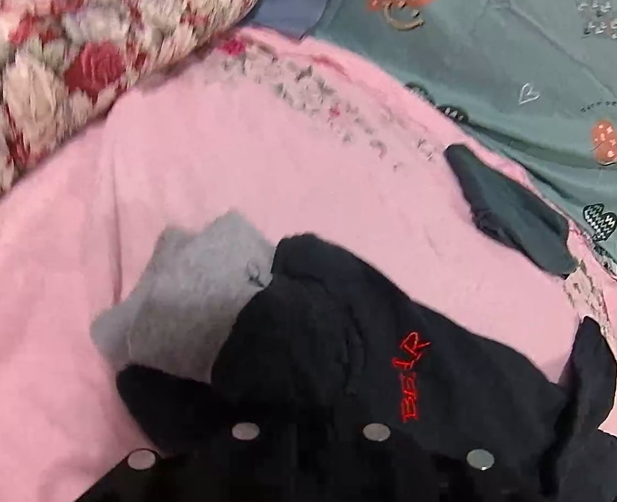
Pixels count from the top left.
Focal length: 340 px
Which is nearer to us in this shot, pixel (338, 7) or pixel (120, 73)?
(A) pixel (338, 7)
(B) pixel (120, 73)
(B) pixel (120, 73)
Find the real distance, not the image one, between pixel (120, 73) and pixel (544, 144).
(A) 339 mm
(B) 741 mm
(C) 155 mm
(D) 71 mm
(B) 741 mm
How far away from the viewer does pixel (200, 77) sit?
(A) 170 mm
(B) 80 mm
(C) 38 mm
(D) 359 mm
(D) 359 mm
